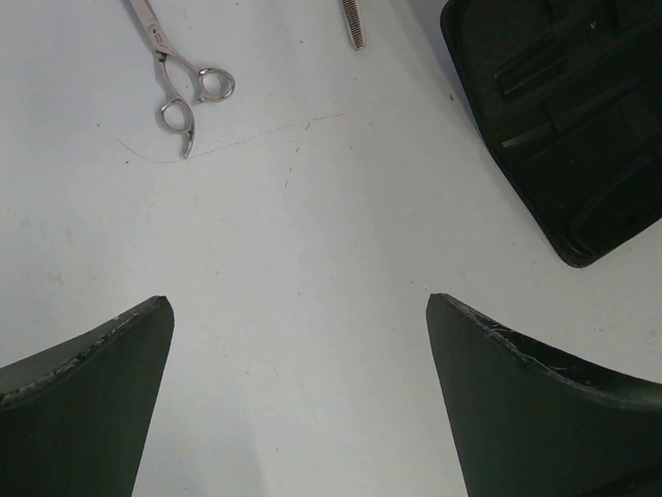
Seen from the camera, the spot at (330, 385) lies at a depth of 12.1 inches.
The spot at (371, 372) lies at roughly 12.3 inches from the camera.
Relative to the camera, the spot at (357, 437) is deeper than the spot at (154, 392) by 6.9 inches.
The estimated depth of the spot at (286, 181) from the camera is 12.6 inches.
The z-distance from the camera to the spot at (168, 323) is 5.6 inches.
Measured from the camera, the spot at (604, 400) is 2.6 inches away.
